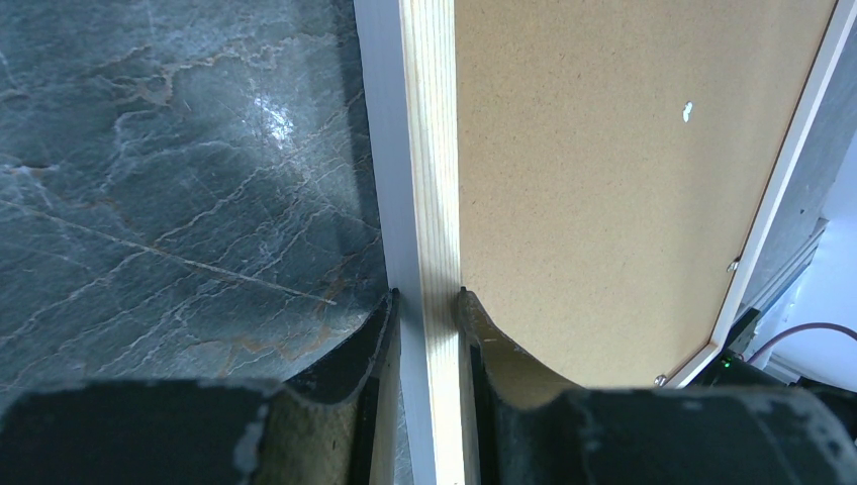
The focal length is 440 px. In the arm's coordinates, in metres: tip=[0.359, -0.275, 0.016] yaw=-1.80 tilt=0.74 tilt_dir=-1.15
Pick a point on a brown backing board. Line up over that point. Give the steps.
Brown backing board: pixel (611, 191)
Where the gripper would land: (418, 289)
Offset right in the image: about 0.105 m
Offset up in the image: about 0.015 m
Image right, in the arm's axes = (cos(yaw), sin(yaw)) = (cos(-1.80), sin(-1.80)) = (-0.227, -0.974)
Image up, in the arm's axes = (-sin(yaw), cos(yaw)) = (0.974, -0.227)
Move = offset right * image right + offset up * image up = 0.105 * (-0.227, -0.974) + 0.015 * (0.974, -0.227) = (-0.009, -0.106) m
Target = tip + move = (0.359, -0.275) + (-0.009, -0.106) = (0.350, -0.381) m
Distance to move = sqrt((-0.009)^2 + (-0.106)^2) = 0.106 m
Lined up before the move (within 0.02 m)? 0.106 >= 0.02, so no
